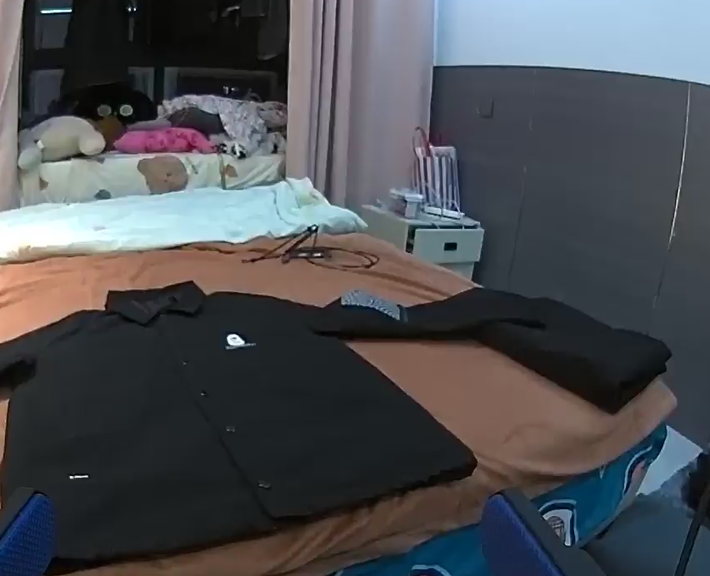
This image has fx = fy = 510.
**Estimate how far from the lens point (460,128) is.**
7.6 feet

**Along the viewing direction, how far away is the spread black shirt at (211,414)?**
1.8 feet

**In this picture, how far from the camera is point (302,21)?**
6.3 feet

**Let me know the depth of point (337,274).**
3.9 feet

